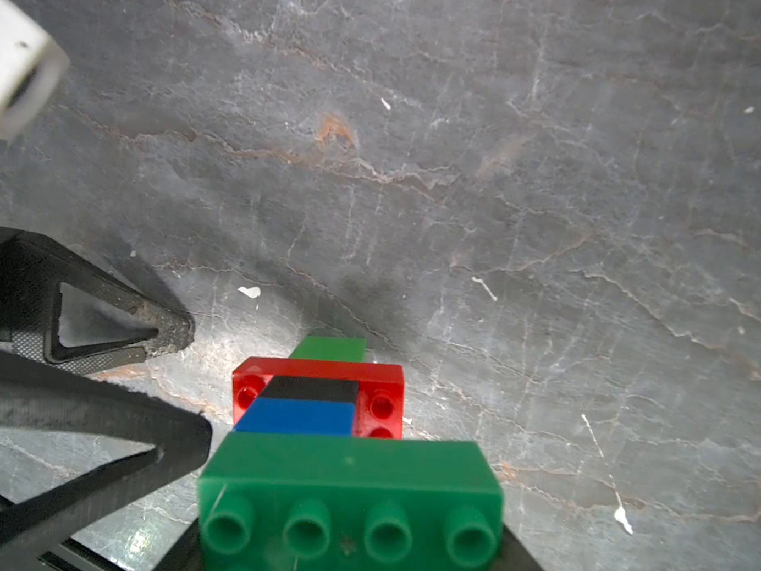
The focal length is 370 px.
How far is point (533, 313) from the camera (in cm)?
17.7
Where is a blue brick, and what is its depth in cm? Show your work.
Position in the image: (281, 416)
Edge pixels: (244, 414), (353, 419)
Size in the image = sqrt((353 - 244)^2 + (419 - 414)^2) = 109 px
Physical size ≈ 3.1 cm
Distance from the camera = focal length * physical size / size in the image = 370 * 3.1 / 109 = 10.5 cm
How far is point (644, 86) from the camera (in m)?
0.156
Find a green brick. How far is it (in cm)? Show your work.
Position in the image: (347, 526)
Edge pixels: (201, 527), (498, 540)
Size in the image = sqrt((498 - 201)^2 + (540 - 527)^2) = 297 px
Physical size ≈ 6.0 cm
Distance from the camera = focal length * physical size / size in the image = 370 * 6.0 / 297 = 7.5 cm
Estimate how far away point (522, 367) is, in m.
0.182
